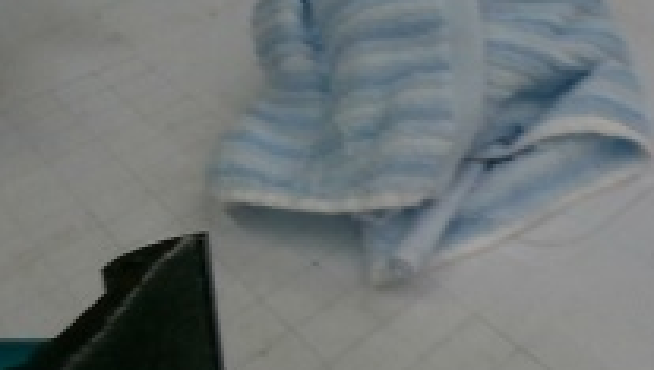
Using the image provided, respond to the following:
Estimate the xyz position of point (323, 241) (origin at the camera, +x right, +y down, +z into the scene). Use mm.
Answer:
(-1, 21, 258)

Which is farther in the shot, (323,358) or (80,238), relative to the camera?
(80,238)

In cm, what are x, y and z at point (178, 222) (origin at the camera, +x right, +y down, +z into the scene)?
(-5.7, 1.5, 27.9)

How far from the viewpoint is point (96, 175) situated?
31.3cm

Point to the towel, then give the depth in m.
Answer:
(431,64), 0.244 m

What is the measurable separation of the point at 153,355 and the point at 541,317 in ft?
0.53

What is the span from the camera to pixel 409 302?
23.0 cm

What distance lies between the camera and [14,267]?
0.28 m

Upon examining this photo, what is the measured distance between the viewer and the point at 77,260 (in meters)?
0.27

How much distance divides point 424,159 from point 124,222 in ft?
0.41

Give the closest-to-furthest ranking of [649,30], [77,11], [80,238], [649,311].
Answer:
[649,311], [80,238], [649,30], [77,11]

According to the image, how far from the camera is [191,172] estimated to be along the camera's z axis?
304 millimetres

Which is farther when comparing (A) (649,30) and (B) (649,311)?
(A) (649,30)

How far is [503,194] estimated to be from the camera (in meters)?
0.26

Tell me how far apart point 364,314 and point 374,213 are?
35 millimetres

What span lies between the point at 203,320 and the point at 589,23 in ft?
0.77

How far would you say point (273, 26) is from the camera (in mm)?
286

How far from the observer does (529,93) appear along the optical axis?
262mm
